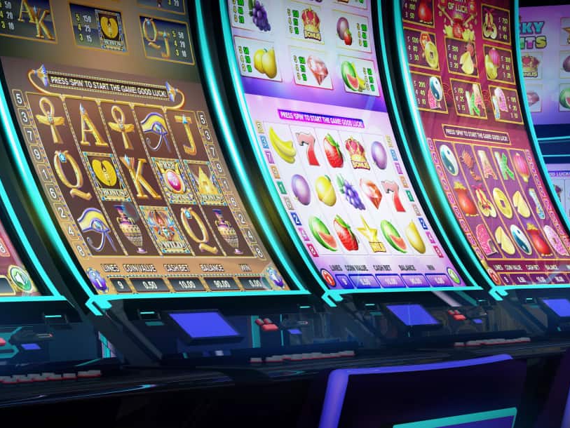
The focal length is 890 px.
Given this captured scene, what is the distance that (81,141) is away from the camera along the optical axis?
8.67 feet

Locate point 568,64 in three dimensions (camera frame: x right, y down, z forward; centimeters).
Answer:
(179, -94, 563)

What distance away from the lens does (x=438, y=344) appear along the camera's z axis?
9.46 feet

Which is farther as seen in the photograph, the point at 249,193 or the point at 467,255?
the point at 467,255

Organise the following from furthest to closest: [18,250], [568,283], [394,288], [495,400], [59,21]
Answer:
[568,283] → [394,288] → [59,21] → [18,250] → [495,400]

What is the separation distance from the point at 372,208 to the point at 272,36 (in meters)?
0.77

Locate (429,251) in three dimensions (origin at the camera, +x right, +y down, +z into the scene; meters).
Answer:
(0.57, 0.15, 3.49)

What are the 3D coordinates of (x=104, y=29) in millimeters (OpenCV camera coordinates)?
(-572, -584, 2805)

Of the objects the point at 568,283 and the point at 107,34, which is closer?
the point at 107,34

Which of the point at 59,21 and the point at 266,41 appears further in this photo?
the point at 266,41

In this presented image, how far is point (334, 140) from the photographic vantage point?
346 centimetres

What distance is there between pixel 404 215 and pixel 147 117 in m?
1.20

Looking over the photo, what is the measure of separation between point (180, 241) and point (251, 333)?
393mm

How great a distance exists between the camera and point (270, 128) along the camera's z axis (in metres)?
3.23

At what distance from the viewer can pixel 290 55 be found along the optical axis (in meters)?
3.42

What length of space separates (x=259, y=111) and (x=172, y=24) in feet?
1.49

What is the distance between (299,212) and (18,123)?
109 centimetres

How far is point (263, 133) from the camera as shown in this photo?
3.19 meters

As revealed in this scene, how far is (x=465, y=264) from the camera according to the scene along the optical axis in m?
3.59

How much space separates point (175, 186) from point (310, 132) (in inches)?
29.6

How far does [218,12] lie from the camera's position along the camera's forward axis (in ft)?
10.3

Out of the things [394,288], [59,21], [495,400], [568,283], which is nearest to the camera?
[495,400]

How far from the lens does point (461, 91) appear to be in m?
4.07
